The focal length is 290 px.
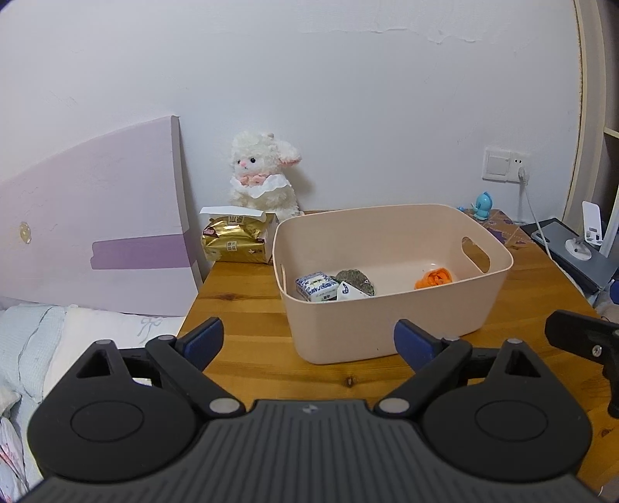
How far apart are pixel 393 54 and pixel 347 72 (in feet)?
0.398

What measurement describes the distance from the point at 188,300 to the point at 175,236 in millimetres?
190

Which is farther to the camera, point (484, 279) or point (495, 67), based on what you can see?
point (495, 67)

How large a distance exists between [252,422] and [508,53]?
877 millimetres

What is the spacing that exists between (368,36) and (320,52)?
11.7cm

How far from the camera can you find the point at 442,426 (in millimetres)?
49

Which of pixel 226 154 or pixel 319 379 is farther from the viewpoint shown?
pixel 226 154

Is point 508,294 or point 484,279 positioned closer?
point 484,279

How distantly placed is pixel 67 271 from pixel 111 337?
0.998ft

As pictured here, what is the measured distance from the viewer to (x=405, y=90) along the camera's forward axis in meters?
0.577

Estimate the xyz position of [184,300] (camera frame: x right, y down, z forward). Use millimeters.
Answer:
(-354, 137, 751)

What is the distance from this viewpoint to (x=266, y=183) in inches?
22.78

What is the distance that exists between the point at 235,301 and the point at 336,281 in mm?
168

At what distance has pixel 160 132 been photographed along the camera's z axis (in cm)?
58.9

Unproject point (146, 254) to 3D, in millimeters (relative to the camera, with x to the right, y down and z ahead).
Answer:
(-445, 7, 694)

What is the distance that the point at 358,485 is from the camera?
0.122 feet

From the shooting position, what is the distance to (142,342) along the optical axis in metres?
0.690

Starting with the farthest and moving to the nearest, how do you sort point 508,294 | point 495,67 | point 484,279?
point 495,67, point 508,294, point 484,279

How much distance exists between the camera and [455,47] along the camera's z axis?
19.71 inches

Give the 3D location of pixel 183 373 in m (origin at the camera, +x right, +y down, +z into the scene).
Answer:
(-0.036, 0.035, 0.072)

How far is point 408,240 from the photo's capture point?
0.475m

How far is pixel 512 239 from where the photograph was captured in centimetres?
56.6

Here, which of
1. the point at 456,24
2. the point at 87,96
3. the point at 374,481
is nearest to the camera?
the point at 374,481
